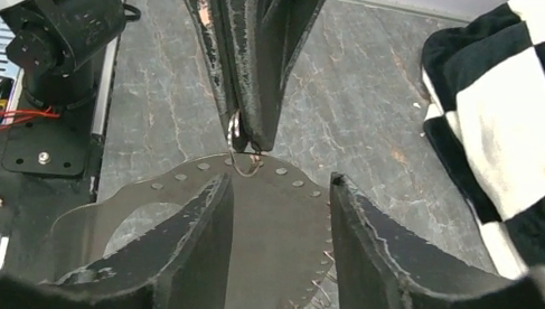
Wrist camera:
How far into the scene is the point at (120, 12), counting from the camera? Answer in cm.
41.1 cm
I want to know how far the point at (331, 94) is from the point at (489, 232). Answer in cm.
24.4 cm
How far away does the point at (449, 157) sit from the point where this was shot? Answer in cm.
58.6 cm
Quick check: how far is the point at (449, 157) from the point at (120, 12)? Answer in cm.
40.7 cm
